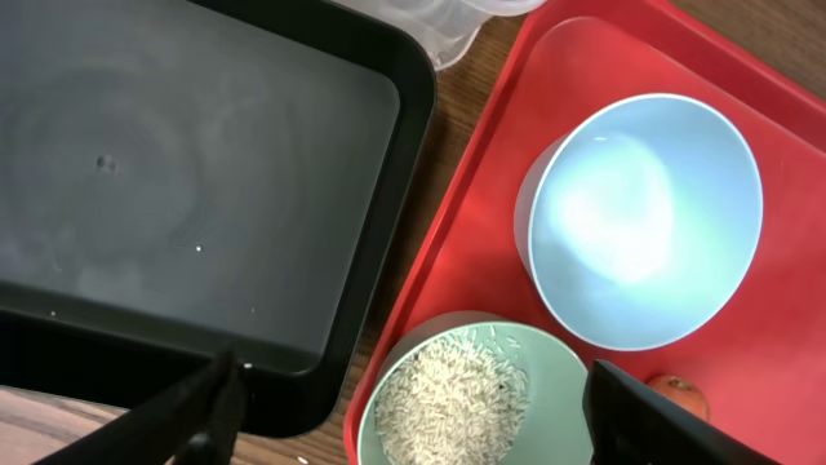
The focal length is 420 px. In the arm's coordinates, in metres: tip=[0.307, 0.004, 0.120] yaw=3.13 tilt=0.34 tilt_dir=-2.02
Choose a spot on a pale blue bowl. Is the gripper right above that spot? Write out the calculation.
Pale blue bowl: pixel (640, 200)
Going straight down, the gripper lands at: (381, 278)
Error right in the picture ≈ 0.152 m
Error up in the picture ≈ 0.032 m
Picture right, in the arm's axes = (cos(yaw), sin(yaw)) = (cos(3.13), sin(3.13)) = (-1.000, 0.012)
Picture up, in the arm's axes = (-sin(yaw), cos(yaw)) = (-0.012, -1.000)
Move = error right × picture right + error up × picture up = 0.152 × (-1.000, 0.012) + 0.032 × (-0.012, -1.000) = (-0.152, -0.030) m
Goal = tip + move = (0.307, 0.004) + (-0.152, -0.030) = (0.155, -0.026) m
Length of the move = √((-0.152)² + (-0.030)²) = 0.155 m
Lined up (within 0.02 m)? 0.155 ≥ 0.02, so no
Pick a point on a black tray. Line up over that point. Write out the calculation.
Black tray: pixel (213, 122)
Going straight down, the gripper lands at: (381, 278)
Error right in the picture ≈ -0.079 m
Error up in the picture ≈ 0.069 m
Picture right, in the arm's axes = (cos(yaw), sin(yaw)) = (cos(3.13), sin(3.13)) = (-1.000, 0.012)
Picture up, in the arm's axes = (-sin(yaw), cos(yaw)) = (-0.012, -1.000)
Move = error right × picture right + error up × picture up = -0.079 × (-1.000, 0.012) + 0.069 × (-0.012, -1.000) = (0.078, -0.070) m
Goal = tip + move = (0.307, 0.004) + (0.078, -0.070) = (0.385, -0.066) m
Length of the move = √(0.078² + (-0.070)²) = 0.105 m
Lined up already (within 0.02 m)? 0.105 ≥ 0.02, so no
